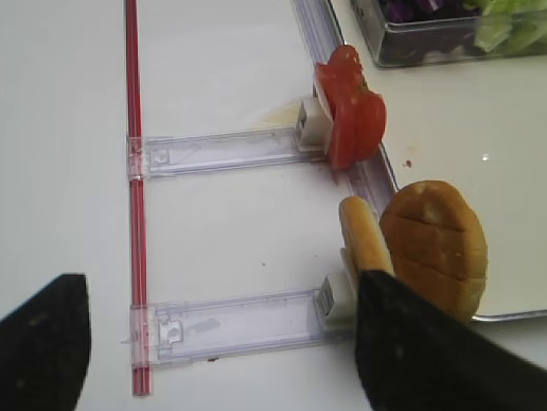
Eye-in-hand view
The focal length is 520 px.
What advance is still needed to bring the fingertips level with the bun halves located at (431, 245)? 15.0 cm
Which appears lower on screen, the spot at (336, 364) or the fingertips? The spot at (336, 364)
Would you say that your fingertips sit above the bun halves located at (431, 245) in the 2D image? No
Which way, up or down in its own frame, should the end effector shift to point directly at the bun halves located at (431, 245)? Down
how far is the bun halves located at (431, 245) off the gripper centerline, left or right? Right: 11.6 cm
